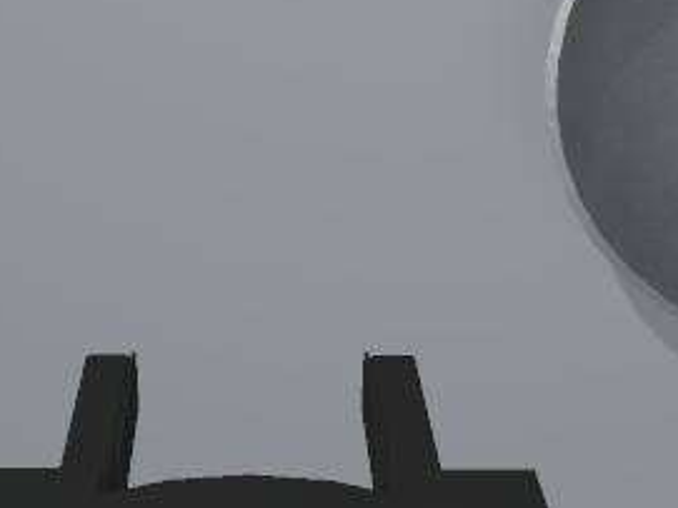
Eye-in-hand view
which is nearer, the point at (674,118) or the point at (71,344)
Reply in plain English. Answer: The point at (674,118).
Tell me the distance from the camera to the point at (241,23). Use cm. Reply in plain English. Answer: The point at (241,23) sits about 38.5 centimetres away.
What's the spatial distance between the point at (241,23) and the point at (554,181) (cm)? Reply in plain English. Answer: 11.8 centimetres
